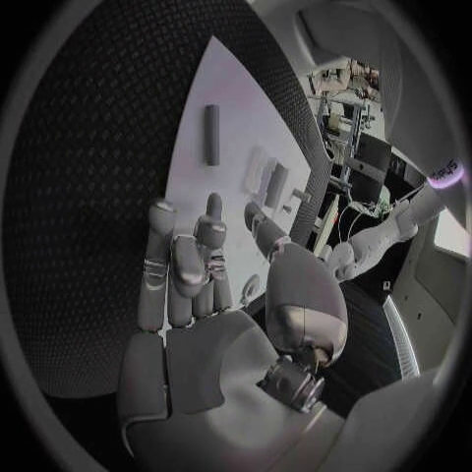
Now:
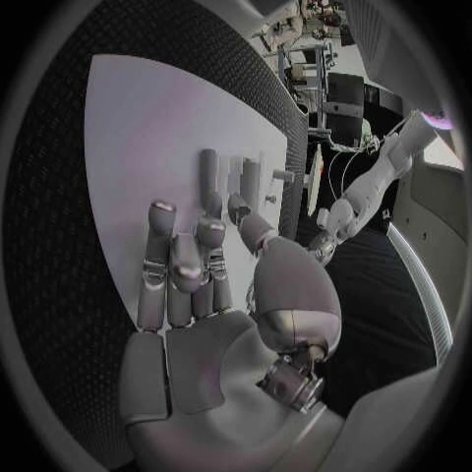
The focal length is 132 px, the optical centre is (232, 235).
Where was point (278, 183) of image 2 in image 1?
[296, 201]
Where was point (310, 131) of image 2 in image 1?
[332, 179]
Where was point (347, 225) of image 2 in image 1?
[346, 266]
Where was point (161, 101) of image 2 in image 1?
[236, 91]
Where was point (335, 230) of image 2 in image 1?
[335, 268]
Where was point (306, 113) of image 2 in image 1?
[331, 158]
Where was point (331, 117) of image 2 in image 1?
[355, 174]
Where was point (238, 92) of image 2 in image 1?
[281, 111]
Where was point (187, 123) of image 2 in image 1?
[246, 114]
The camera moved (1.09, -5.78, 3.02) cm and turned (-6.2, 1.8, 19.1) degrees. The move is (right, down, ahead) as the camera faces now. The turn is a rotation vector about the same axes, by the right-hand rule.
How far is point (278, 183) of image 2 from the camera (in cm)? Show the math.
Match in image 1: (296, 201)
Lens distortion: too large to triangulate
Depth: about 30.5 cm
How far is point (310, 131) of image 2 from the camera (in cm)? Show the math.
Match in image 1: (332, 179)
Lens distortion: too large to triangulate
Depth: about 88.4 cm
